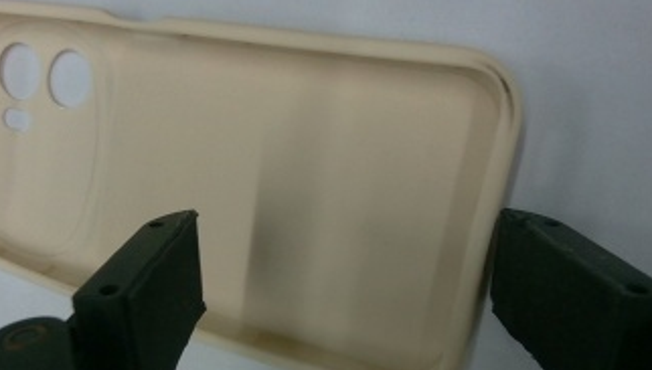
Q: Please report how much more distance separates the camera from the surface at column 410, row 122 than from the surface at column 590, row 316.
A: 4.0 cm.
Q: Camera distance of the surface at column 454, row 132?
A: 10.3 cm.
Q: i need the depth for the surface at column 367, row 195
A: 10.9 cm.
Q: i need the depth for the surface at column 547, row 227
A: 8.0 cm.
